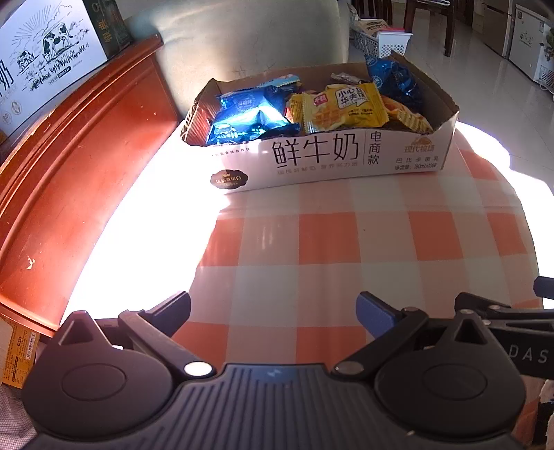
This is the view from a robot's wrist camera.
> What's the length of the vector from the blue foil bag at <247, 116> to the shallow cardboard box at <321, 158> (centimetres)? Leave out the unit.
8.4
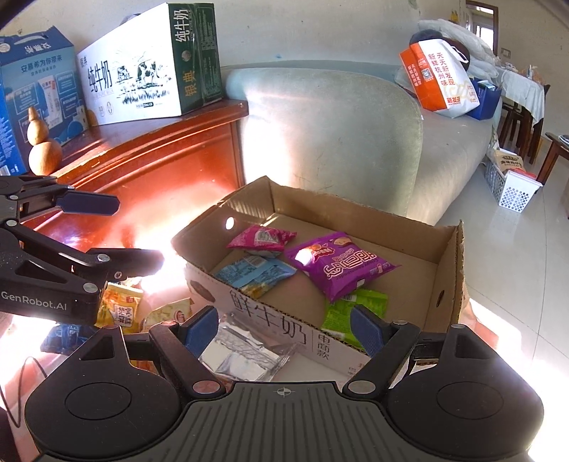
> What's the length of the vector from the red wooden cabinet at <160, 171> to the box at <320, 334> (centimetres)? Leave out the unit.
34.1
